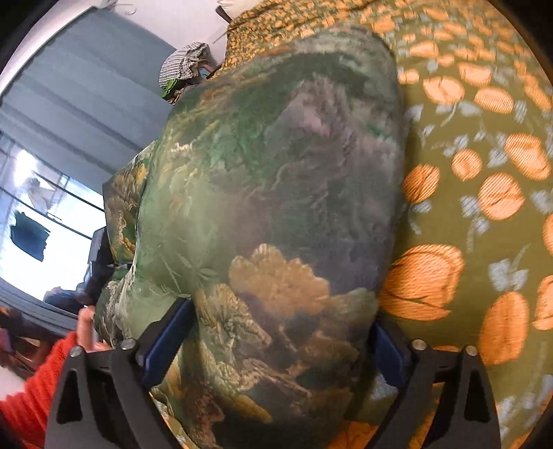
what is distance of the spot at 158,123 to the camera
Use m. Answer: 1.45
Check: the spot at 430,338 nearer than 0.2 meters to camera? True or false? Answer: True.
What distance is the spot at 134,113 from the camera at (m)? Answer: 1.29
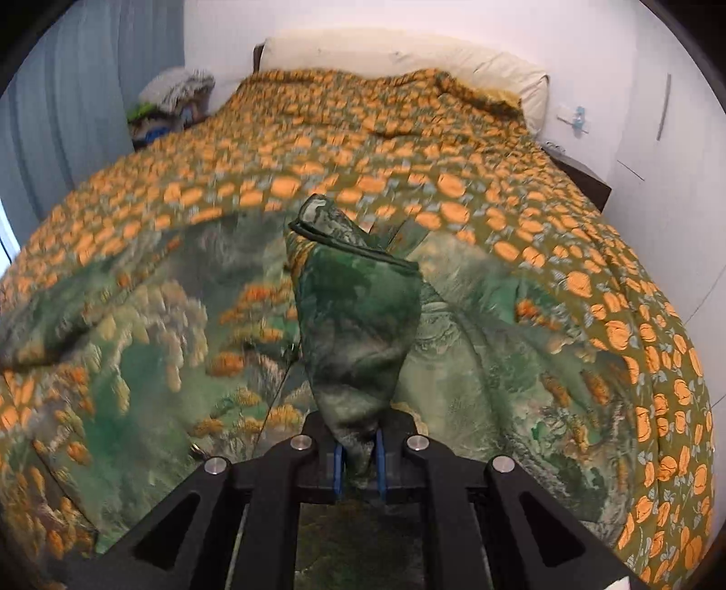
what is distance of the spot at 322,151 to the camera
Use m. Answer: 0.61
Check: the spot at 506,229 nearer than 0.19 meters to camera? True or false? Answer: False.
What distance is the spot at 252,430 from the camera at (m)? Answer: 0.17
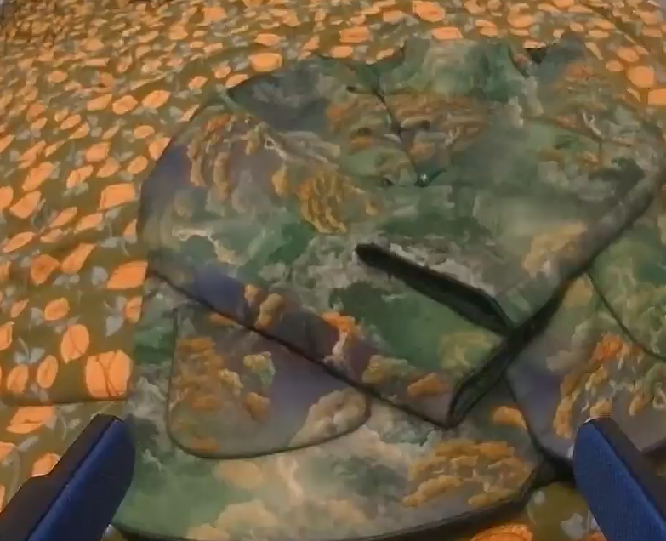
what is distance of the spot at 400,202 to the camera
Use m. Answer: 0.46
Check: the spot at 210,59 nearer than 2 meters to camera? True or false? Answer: True.
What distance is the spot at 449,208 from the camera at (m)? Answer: 0.43
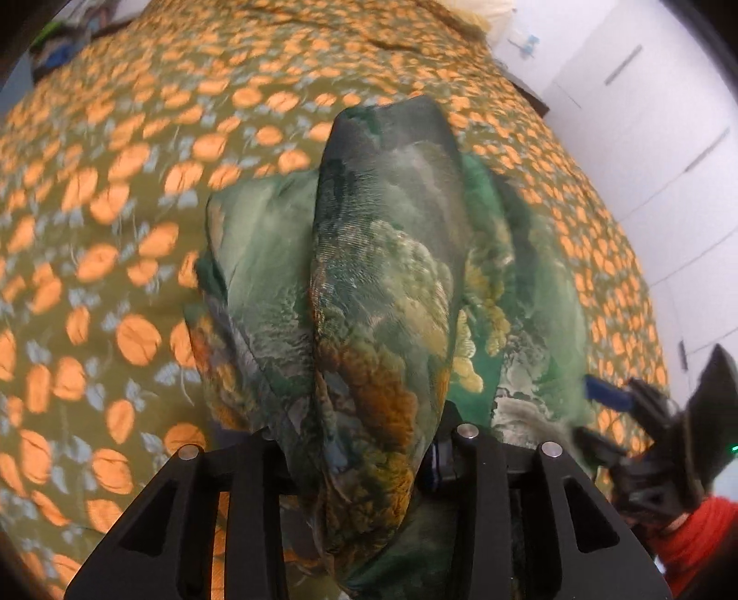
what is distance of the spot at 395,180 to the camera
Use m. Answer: 0.08
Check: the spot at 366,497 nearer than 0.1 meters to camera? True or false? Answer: True.
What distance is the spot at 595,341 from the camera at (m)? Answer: 0.34
